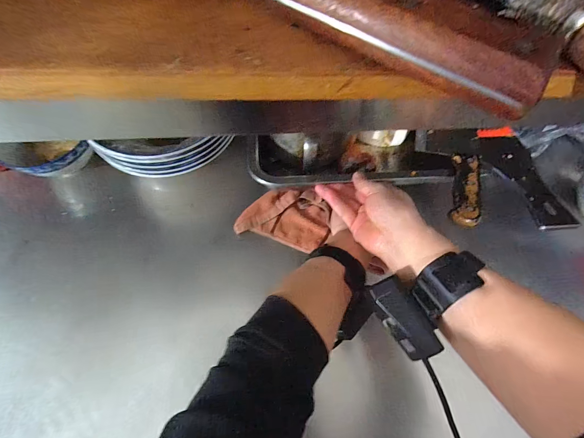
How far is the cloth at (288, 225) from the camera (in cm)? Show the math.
Edge pixels: (233, 225), (330, 225)
Real span ≈ 14.6 cm
Apparent span = 330 - 233 = 97 px
Focal length ≈ 280 px
Depth = focal length · real span / apparent span = 280 · 14.6 / 97 = 42.1 cm
